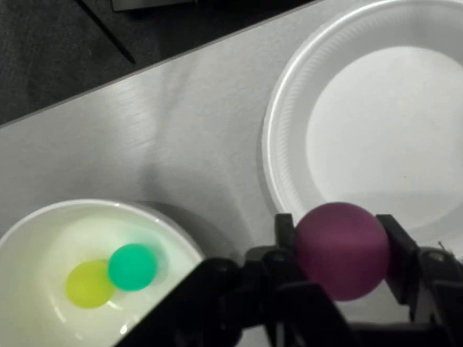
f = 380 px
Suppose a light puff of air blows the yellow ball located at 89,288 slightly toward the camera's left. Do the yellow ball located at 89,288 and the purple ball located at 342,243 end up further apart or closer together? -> Further apart
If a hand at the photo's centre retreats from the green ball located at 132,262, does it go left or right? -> Right
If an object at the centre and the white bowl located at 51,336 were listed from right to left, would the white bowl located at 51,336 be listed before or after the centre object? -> After
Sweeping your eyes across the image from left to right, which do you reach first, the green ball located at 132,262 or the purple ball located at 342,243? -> The green ball
